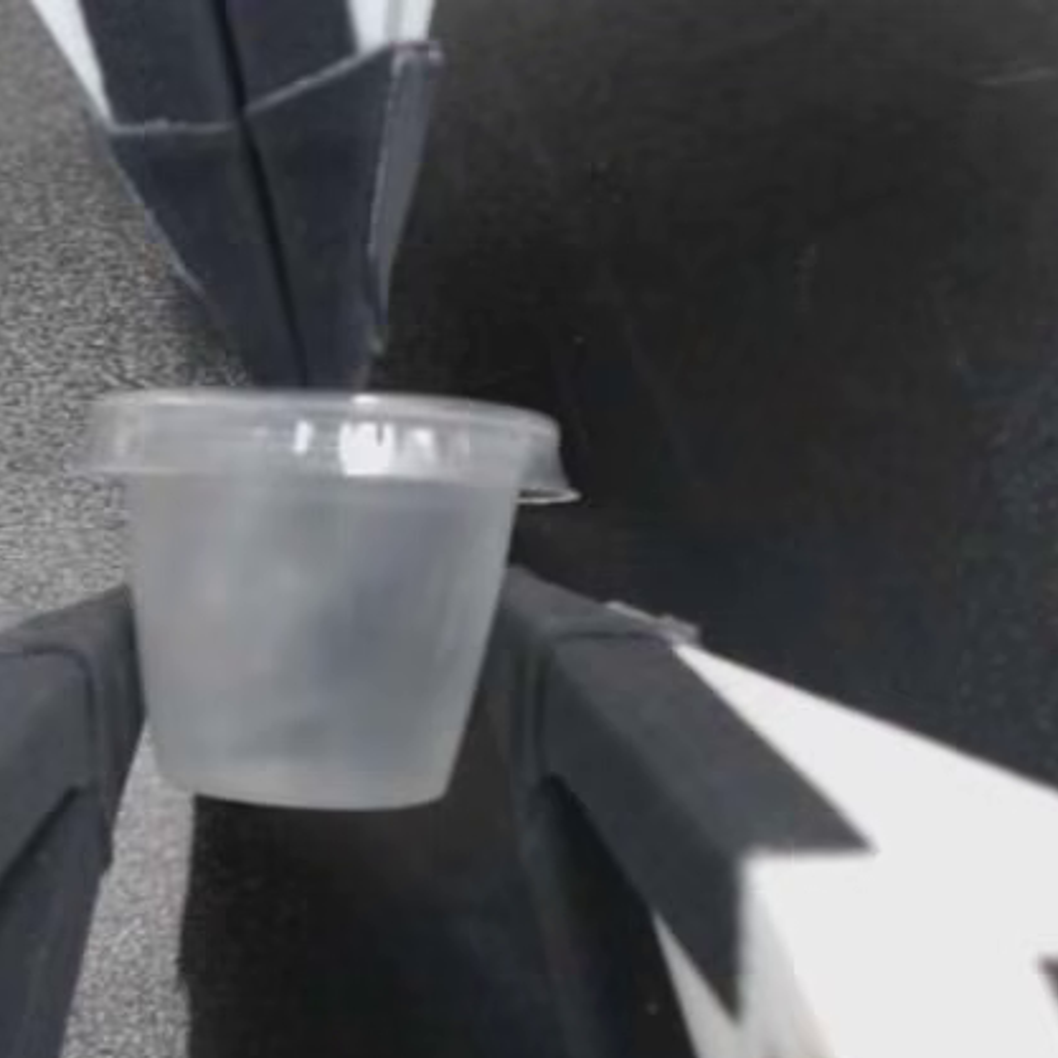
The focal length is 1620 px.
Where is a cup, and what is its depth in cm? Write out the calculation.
Pixel: (308, 622)
Opposite edges: (329, 394), (329, 808)
Size in pixels = 808 - 394 = 414 px
True size ≈ 2.8 cm
Depth = focal length · true size / size in pixels = 1620 · 2.8 / 414 = 11.0 cm
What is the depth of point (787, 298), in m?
0.158
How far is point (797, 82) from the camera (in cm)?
16.6
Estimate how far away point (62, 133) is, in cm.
19.8
